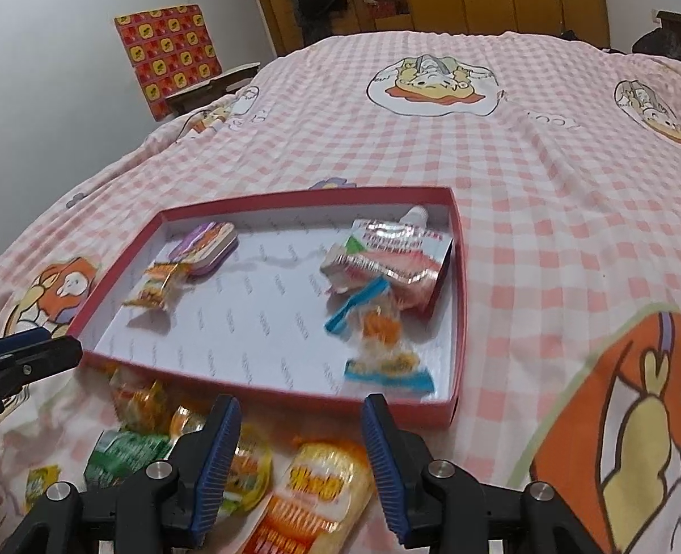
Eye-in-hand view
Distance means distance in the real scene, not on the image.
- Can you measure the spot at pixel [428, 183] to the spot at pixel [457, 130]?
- around 17.5cm
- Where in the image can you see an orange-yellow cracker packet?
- [297, 523]
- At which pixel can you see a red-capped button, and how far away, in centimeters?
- red-capped button not visible
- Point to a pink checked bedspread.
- [501, 171]
